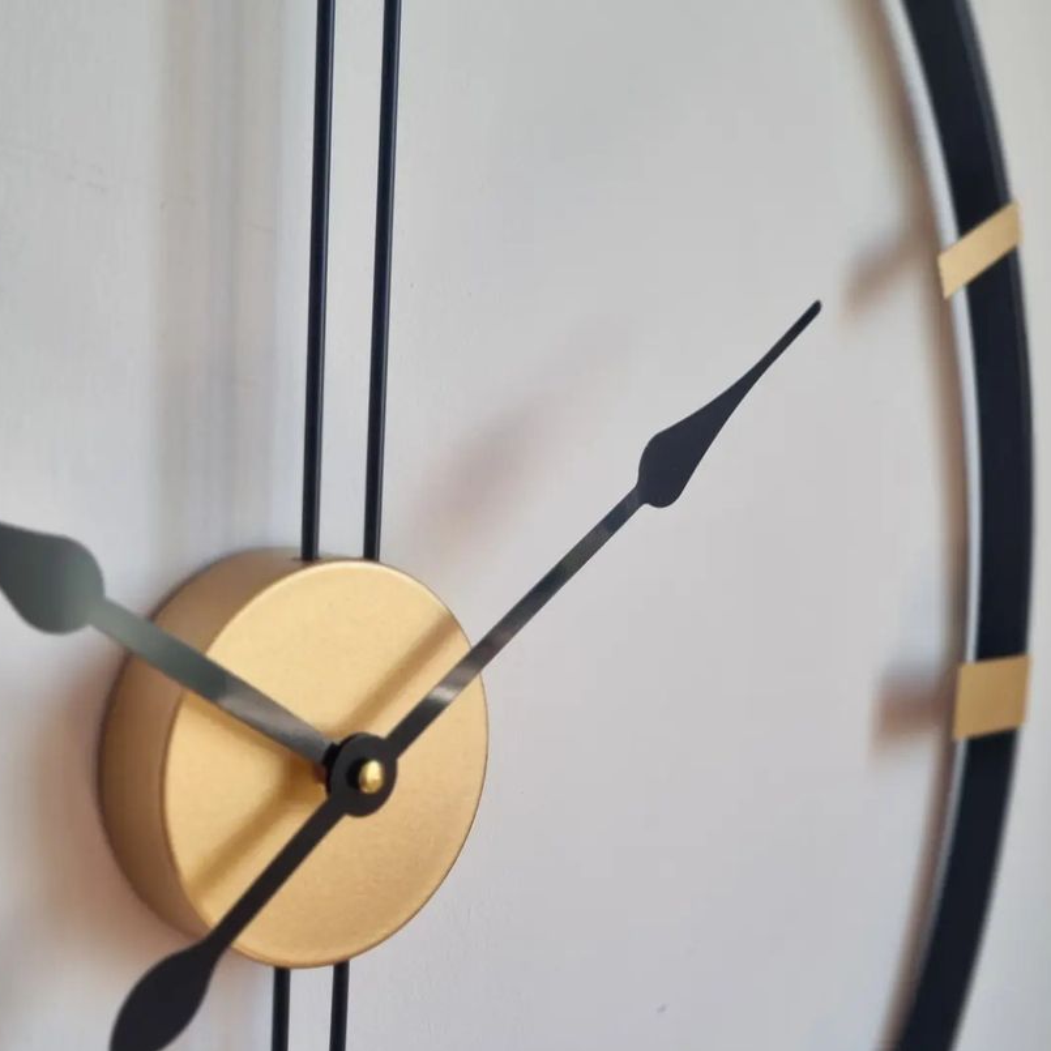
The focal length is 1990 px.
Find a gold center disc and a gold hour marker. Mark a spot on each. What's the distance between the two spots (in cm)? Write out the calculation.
Gold center disc: pixel (260, 787), depth ≈ 44.3 cm
Gold hour marker: pixel (979, 248), depth ≈ 62.2 cm
Gap in the image plane ≈ 25.8 cm
Depth gap = 62.2 − 44.3 = 17.9 cm
Total distance = √(gap in the image plane² + depth gap²) = √(25.8² + 17.9²) = 31.4 cm
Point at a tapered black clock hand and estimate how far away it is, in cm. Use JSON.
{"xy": [379, 755], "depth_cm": 44.4}
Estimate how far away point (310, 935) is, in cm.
45.5
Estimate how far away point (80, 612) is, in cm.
39.8
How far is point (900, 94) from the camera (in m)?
0.600
